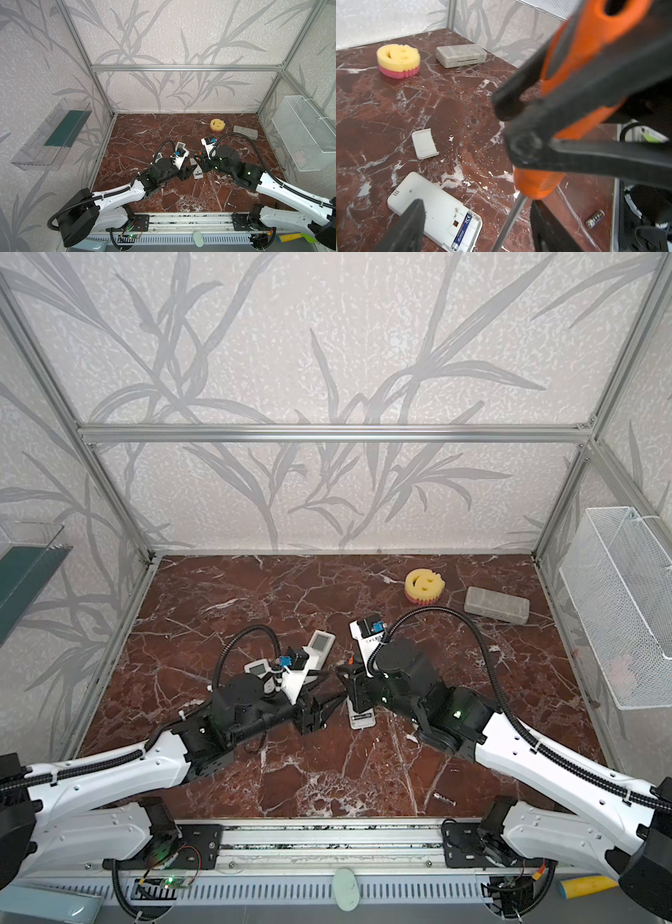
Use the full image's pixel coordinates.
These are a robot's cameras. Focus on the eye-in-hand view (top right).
Tell me: the small white cover near 425,144 or the white remote control near 436,213, which is nearer the camera?
Answer: The white remote control.
gripper aperture needed for the small white cover near 425,144? I need it in cm. Roughly is fine. Spell it out.
Answer: Four centimetres.
Give me the depth of the batteries near 462,233. I need it in cm. Roughly is fine. Spell it out.
Answer: Twenty-four centimetres.
